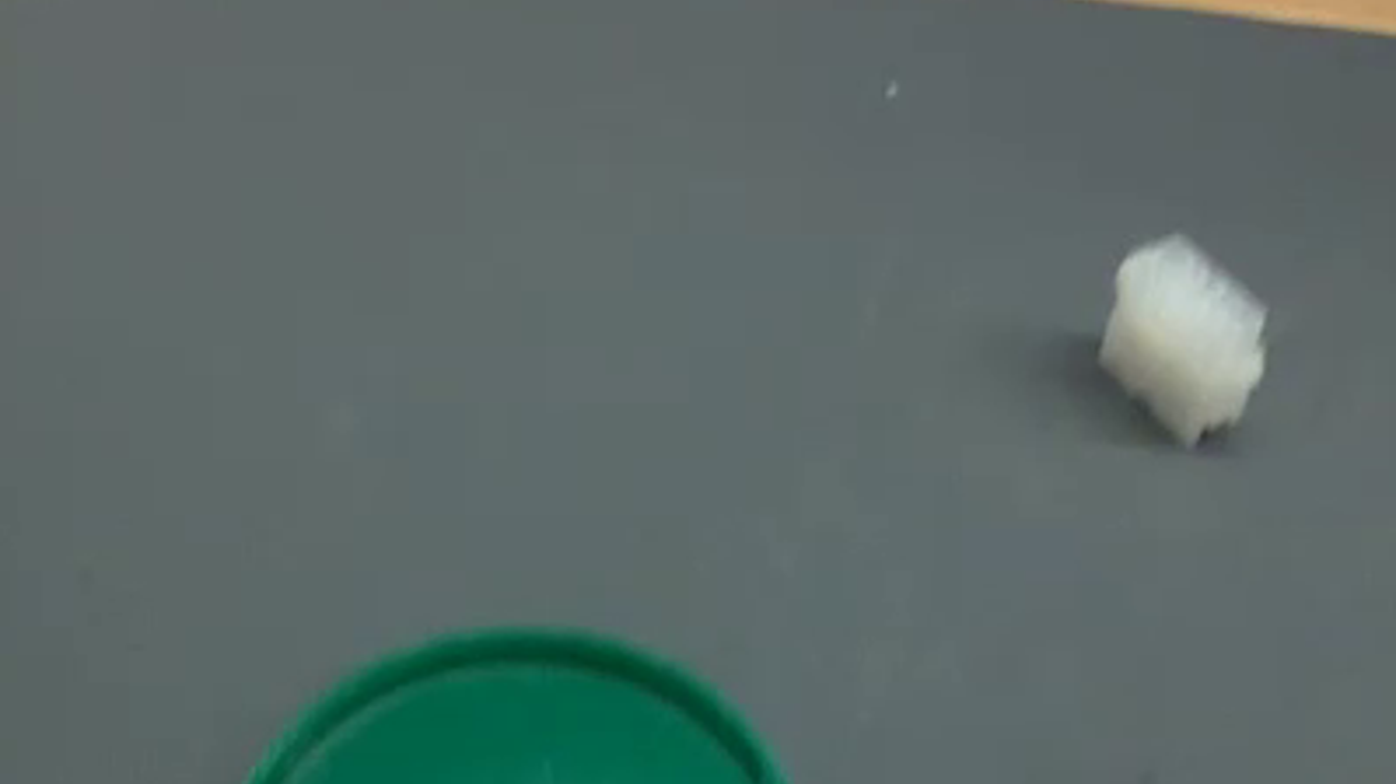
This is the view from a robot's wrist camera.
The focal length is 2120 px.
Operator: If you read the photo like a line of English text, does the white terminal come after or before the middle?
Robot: after
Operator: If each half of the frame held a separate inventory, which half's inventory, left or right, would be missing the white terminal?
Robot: left
